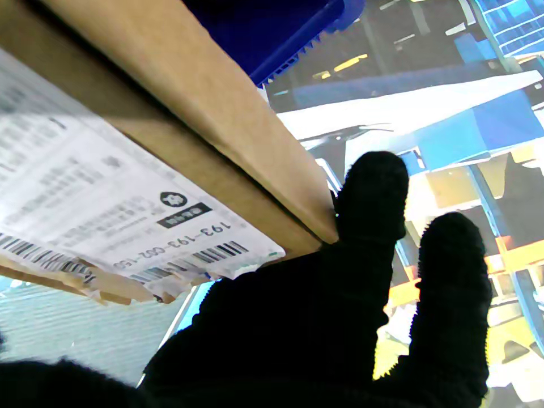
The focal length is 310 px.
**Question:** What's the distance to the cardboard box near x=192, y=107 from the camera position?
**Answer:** Somewhere near 0.061 m.

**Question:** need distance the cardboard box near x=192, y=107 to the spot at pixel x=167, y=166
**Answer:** About 0.017 m, straight-line.

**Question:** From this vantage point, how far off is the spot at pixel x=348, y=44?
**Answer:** Looks like 0.417 m.

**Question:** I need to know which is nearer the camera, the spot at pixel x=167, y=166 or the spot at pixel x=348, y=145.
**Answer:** The spot at pixel x=167, y=166, by the look of it.

